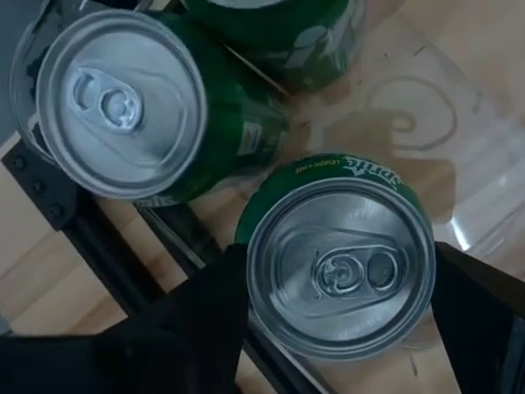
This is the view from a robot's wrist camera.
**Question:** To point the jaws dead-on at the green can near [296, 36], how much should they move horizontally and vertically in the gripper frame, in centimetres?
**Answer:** 1.1 cm to the left; 6.7 cm up

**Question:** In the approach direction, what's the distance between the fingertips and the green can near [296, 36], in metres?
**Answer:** Approximately 0.041 m

